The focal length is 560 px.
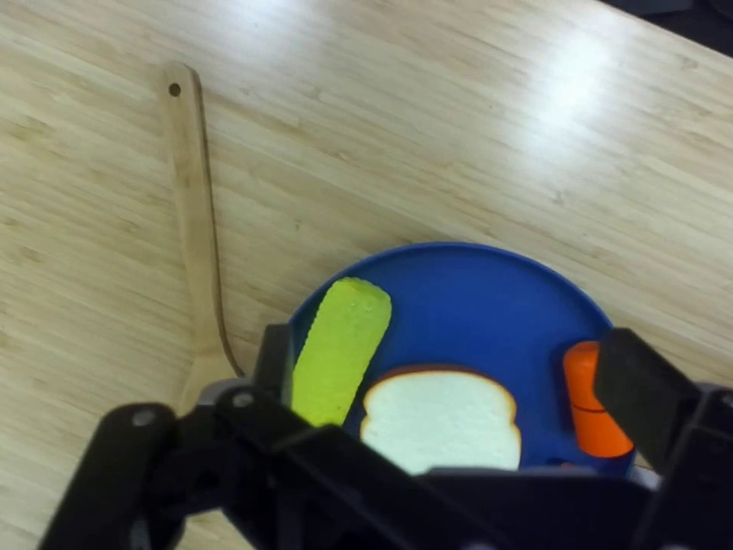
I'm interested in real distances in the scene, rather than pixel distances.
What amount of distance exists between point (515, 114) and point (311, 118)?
0.123m

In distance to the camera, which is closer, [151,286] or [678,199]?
[678,199]

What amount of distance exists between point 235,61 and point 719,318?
34.0 cm

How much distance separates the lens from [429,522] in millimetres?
74

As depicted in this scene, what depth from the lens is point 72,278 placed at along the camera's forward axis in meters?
0.384

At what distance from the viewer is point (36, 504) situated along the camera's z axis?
1.442ft

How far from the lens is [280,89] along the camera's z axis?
0.341m

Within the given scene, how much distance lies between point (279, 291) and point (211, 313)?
5.0 centimetres

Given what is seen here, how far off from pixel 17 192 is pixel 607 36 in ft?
1.256

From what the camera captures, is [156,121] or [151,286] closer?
[156,121]

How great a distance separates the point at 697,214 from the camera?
1.132ft

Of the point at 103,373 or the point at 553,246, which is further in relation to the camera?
the point at 103,373

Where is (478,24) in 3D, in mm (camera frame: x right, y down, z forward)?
(64, -144, 324)

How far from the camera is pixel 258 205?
362 mm

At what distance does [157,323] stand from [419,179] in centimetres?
20.6

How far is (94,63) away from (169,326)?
0.177m

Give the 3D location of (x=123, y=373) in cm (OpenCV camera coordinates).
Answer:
(-17.7, 7.2, 40.1)

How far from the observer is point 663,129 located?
1.094 ft

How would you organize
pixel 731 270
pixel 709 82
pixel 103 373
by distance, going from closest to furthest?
pixel 709 82 < pixel 731 270 < pixel 103 373

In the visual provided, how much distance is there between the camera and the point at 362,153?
34.8 cm

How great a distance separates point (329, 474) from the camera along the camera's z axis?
0.086m

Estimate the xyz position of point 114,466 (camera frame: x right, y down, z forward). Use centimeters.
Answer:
(-4.2, 3.2, 9.2)

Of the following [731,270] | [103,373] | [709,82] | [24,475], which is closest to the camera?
[709,82]
